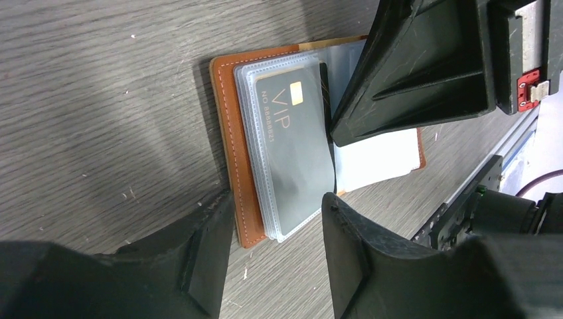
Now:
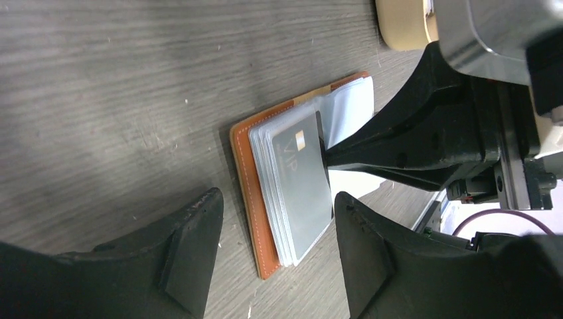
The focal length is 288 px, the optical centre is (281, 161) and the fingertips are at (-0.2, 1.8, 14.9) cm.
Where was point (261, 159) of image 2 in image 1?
[244, 107]
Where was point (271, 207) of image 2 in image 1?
[256, 170]
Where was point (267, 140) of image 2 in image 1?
[249, 83]
